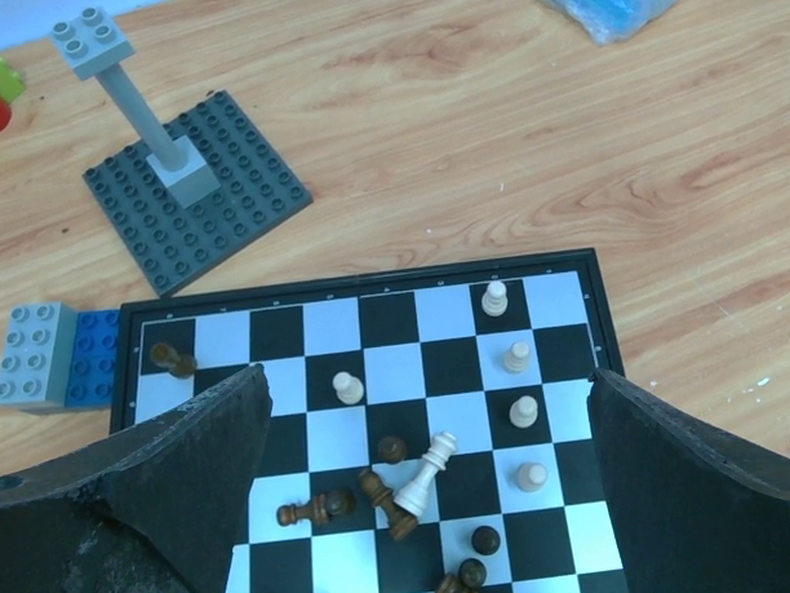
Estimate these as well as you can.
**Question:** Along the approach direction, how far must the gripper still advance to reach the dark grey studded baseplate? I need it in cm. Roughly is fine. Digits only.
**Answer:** 21

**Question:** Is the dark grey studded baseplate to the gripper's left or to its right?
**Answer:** left

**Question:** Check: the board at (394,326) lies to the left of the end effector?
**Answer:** yes

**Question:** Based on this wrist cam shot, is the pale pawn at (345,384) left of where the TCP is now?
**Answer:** yes

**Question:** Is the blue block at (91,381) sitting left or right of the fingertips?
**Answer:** left

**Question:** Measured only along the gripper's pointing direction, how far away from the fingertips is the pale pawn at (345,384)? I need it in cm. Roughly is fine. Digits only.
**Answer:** 9

